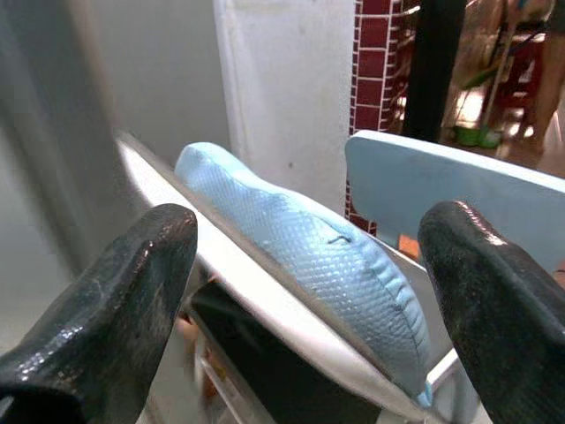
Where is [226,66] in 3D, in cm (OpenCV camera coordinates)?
(-12.4, -30.8, 77.5)

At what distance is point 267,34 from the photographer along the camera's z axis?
0.747 m

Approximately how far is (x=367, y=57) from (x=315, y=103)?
0.492 ft

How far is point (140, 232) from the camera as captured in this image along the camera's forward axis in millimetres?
78

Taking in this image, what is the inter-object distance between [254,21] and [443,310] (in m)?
0.786

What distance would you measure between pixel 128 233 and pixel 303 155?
2.587ft

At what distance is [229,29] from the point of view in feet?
2.472

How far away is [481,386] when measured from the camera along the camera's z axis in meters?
0.074

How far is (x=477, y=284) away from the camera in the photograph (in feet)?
0.239

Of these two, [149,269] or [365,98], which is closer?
[149,269]

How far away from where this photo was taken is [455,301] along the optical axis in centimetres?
8.1

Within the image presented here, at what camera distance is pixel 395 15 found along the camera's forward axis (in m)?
0.603

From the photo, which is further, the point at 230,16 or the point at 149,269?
the point at 230,16

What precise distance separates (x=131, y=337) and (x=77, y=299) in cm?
1.2

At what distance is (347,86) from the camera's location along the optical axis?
0.713 m

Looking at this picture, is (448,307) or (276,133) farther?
(276,133)

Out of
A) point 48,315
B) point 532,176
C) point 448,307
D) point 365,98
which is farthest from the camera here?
point 365,98

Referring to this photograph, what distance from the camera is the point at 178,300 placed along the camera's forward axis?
8.7cm

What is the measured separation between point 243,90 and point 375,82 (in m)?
0.318

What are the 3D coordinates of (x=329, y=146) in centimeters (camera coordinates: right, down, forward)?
(10.5, -13.9, 80.3)

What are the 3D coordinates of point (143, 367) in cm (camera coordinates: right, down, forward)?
(-2.7, 3.1, 6.9)

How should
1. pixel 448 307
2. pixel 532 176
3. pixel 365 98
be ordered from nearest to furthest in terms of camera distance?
pixel 448 307 → pixel 532 176 → pixel 365 98

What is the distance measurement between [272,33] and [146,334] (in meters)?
0.775
